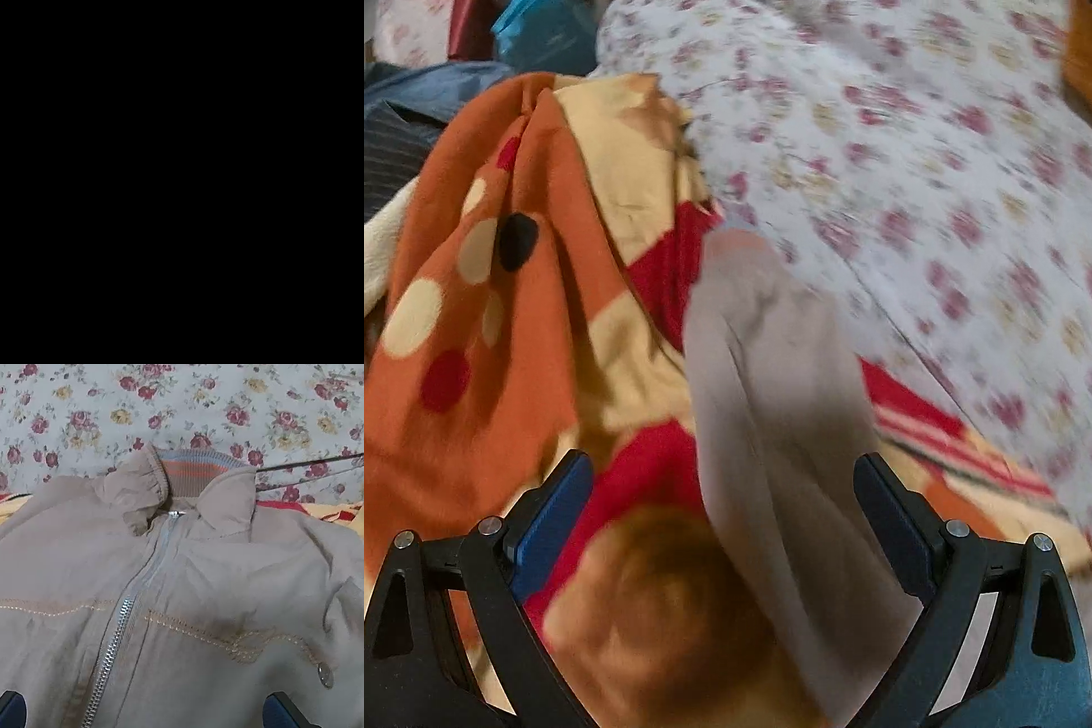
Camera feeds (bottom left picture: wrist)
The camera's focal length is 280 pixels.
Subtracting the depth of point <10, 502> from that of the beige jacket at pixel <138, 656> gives -0.203 m.
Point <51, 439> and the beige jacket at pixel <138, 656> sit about 0.320 m from each other.
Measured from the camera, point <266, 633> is 0.170 m away.
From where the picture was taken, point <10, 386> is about 0.332 m away.
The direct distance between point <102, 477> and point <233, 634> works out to 0.226 m.
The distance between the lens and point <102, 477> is 0.308 m.
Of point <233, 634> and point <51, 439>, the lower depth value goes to point <233, 634>.
